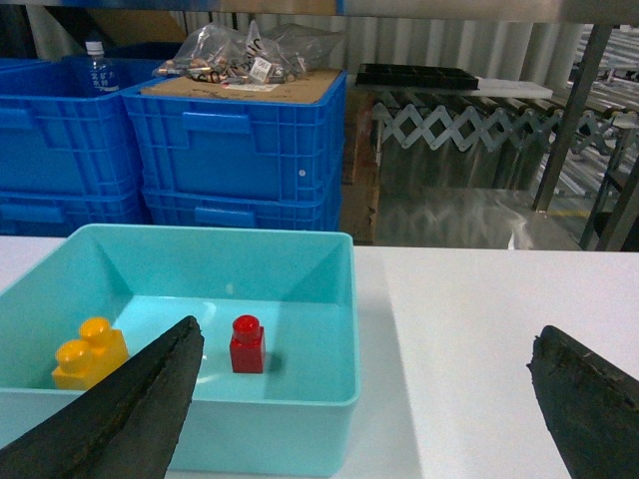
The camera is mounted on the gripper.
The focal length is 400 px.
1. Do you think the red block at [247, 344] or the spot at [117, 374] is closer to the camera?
spot at [117, 374]
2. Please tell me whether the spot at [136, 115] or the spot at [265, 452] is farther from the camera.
spot at [136, 115]
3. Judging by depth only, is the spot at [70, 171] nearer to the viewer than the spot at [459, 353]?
No
